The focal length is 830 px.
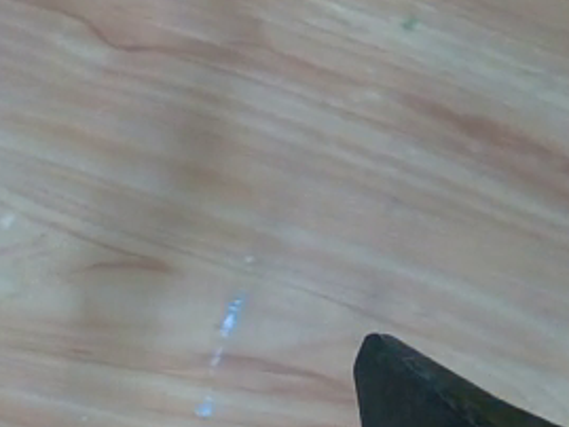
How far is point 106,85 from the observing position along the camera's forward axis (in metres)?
0.241

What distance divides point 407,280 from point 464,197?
0.031 metres

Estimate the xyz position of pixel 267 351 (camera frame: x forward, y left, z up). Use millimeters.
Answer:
(266, 6, -45)

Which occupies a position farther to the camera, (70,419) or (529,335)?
(529,335)

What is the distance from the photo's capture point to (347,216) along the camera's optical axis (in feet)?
0.868

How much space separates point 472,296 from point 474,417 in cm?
17.4

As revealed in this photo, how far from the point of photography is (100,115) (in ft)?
0.795

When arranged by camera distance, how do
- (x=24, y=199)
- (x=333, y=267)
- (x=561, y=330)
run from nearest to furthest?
(x=24, y=199), (x=333, y=267), (x=561, y=330)

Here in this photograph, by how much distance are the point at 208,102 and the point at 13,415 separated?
0.116 metres

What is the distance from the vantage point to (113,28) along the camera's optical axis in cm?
23.9

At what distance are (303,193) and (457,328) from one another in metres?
0.069

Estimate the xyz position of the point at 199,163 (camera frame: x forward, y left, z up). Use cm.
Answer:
(25.1, 2.6, 1.5)

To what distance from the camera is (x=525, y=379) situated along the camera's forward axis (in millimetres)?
288

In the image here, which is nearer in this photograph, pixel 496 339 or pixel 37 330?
pixel 37 330

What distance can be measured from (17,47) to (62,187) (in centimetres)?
4.3

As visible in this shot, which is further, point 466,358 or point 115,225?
point 466,358

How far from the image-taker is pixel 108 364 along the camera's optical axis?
0.255 meters

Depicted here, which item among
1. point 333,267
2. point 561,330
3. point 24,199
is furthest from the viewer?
point 561,330

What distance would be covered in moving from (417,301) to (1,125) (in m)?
0.142

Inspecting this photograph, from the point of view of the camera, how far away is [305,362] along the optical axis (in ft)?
0.885

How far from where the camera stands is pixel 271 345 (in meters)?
0.266

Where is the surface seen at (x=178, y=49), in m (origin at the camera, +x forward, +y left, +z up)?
(0.244, 0.032, 0.048)

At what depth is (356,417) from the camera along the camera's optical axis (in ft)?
0.908
